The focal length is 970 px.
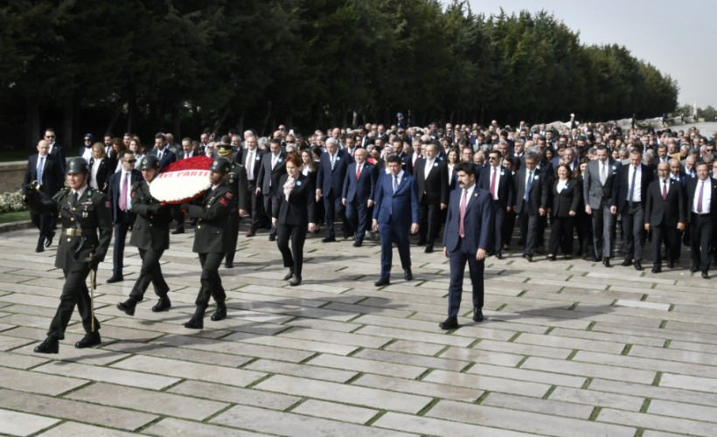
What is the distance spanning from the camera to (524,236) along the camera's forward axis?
1642 cm

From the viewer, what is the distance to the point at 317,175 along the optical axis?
17594 millimetres

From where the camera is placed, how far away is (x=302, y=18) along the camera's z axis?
44.9 m

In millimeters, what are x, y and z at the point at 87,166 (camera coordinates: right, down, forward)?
(-2598, -498, 9234)

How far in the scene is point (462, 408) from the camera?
7.50 meters

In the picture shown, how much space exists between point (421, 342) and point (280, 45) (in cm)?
3144

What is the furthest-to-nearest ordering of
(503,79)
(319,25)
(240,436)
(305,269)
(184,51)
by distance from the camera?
(503,79), (319,25), (184,51), (305,269), (240,436)

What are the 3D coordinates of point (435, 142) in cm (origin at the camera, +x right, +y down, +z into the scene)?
(140, -137, 1745)

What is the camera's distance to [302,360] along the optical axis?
887cm

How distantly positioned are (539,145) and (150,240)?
32.8 ft

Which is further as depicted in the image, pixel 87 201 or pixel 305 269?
pixel 305 269

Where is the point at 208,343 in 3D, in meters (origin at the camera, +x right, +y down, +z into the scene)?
(-1.47, 1.23, 9.45)

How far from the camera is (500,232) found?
1561 centimetres

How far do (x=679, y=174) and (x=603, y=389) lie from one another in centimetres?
785

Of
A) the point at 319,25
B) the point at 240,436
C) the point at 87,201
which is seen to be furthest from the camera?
the point at 319,25

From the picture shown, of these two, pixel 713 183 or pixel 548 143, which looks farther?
pixel 548 143

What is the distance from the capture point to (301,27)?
44.3 metres

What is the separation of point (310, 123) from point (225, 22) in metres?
15.6

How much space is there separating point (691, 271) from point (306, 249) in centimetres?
605

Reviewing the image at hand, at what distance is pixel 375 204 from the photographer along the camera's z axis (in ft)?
43.5

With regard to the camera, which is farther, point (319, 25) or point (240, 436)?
point (319, 25)

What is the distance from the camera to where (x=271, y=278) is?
13.1 metres

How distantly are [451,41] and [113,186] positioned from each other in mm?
58865
